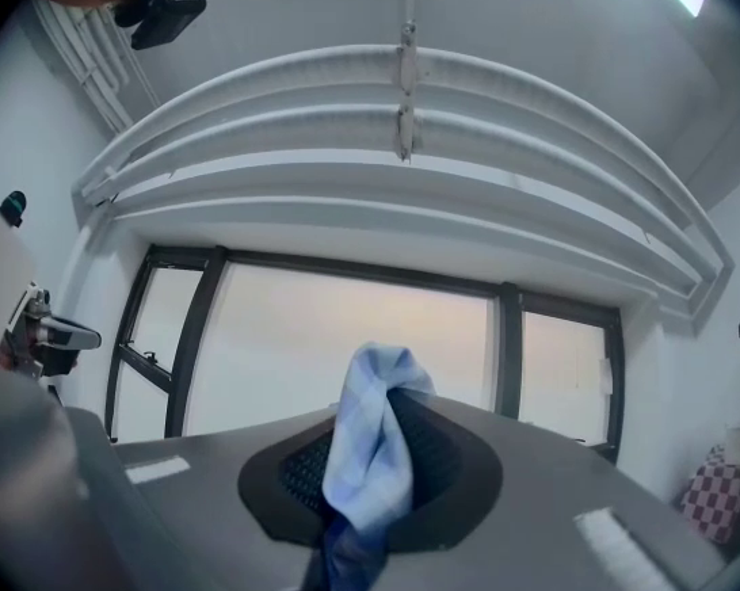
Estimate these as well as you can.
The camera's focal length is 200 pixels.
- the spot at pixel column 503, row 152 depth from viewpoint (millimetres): 526
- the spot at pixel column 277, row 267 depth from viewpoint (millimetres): 1141
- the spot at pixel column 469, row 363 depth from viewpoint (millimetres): 904
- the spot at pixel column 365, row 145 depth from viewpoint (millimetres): 629
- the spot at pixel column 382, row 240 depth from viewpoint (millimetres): 822
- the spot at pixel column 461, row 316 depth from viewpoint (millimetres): 988
